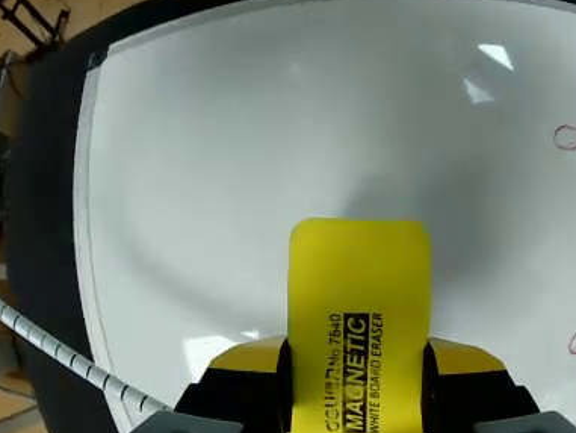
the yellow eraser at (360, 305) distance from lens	92mm.
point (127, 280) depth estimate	192mm.
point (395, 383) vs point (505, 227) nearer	Point (395, 383).
